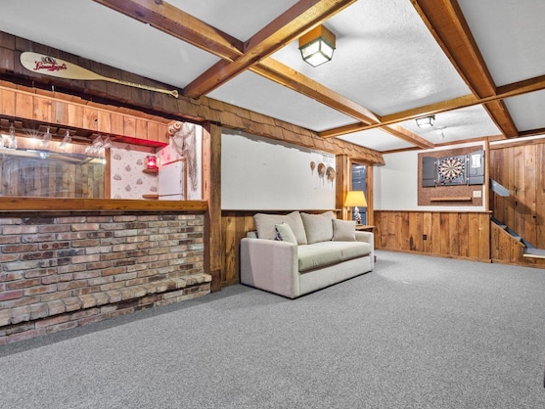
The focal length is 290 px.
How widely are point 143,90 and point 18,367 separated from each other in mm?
2373

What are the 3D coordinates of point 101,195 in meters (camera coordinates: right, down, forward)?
(-2.65, -0.14, 4.39)

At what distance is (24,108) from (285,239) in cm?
336

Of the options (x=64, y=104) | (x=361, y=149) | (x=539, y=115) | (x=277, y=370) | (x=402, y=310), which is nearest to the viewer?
(x=277, y=370)

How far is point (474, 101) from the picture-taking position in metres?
3.28

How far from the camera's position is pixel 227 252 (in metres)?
3.65

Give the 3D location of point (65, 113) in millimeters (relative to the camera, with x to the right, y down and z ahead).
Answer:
(-2574, -1120, 3515)

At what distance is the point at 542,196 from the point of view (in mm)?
5123

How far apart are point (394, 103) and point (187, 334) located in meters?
3.43

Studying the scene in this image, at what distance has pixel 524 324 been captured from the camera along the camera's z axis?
8.01ft

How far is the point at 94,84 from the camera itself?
2417 mm

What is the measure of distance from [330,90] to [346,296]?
7.45 ft

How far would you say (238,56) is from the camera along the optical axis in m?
2.22

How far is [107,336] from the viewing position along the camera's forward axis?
7.23 feet

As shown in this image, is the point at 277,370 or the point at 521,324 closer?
the point at 277,370

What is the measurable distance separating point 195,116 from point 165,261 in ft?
5.37

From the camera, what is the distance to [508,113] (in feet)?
13.0

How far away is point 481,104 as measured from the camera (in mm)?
3445

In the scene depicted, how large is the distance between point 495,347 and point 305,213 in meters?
2.85

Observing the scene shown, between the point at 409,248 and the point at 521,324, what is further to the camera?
the point at 409,248

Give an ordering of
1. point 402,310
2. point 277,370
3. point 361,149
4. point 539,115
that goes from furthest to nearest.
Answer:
point 361,149 > point 539,115 > point 402,310 > point 277,370

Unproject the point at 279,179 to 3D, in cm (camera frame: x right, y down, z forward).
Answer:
(10, -38, 438)

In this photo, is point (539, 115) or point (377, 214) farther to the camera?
point (377, 214)
